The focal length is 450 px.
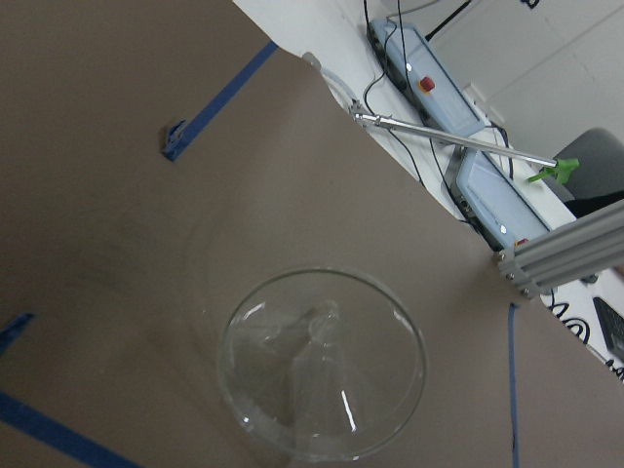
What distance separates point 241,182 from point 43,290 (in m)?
0.157

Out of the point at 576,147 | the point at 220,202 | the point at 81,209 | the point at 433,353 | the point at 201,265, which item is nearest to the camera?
the point at 81,209

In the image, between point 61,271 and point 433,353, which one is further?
point 433,353

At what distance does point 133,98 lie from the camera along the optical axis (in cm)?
31.2

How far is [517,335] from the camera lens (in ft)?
1.672

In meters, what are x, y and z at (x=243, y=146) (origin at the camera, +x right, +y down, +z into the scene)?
(-0.055, -0.071, 0.361)

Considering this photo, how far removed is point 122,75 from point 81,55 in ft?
0.090

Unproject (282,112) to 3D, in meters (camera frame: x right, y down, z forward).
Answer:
(-0.027, -0.113, 0.413)

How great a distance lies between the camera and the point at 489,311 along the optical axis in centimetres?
49.5

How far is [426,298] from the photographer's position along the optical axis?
43.0 centimetres

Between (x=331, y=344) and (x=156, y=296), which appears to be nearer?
(x=156, y=296)

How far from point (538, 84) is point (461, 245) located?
1805mm

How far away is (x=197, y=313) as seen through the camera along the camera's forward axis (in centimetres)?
27.3

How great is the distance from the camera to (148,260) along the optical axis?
26.8cm

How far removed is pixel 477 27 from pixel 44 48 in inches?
78.45

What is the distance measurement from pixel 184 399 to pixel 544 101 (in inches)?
86.63

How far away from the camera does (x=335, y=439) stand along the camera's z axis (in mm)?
295

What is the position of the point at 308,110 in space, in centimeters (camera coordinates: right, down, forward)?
(-0.3, -12.2, 44.0)

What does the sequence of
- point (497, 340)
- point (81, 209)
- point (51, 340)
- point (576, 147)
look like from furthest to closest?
point (576, 147) → point (497, 340) → point (81, 209) → point (51, 340)

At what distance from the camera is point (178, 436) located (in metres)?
0.236

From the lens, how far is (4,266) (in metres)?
0.219

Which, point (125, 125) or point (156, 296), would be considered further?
point (125, 125)

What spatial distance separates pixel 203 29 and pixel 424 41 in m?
0.698
